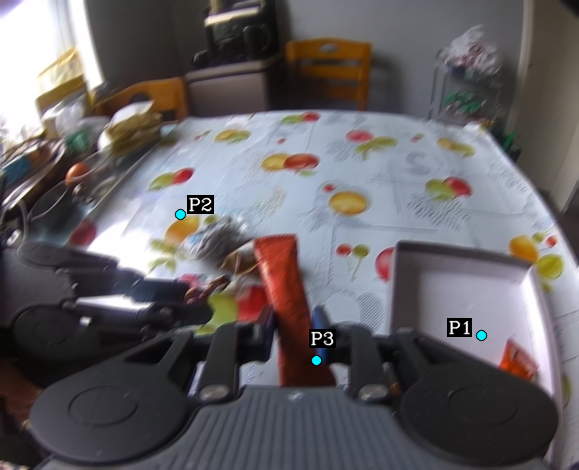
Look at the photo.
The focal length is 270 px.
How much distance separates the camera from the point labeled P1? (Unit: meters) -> 0.223
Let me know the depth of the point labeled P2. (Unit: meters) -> 0.399
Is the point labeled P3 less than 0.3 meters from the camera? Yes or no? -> Yes
